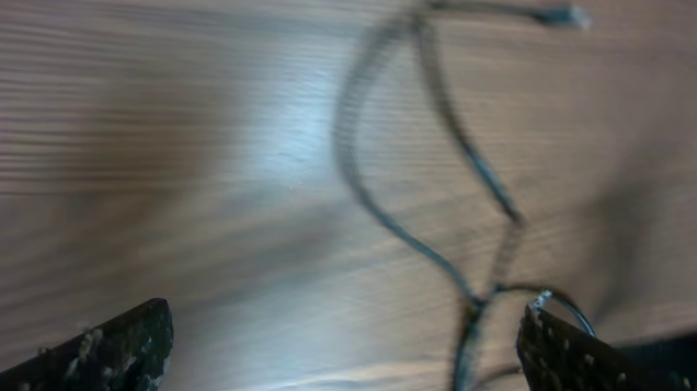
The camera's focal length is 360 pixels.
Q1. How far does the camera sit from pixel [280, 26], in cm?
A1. ~18 cm.

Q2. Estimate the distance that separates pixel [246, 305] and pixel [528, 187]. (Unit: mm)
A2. ~201 mm.

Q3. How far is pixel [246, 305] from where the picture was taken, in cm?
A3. ~20 cm.

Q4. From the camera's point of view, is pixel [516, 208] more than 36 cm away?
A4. Nope.

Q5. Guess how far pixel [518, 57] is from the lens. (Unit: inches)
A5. ~9 in.

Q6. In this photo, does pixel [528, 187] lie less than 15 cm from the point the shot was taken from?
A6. Nope.

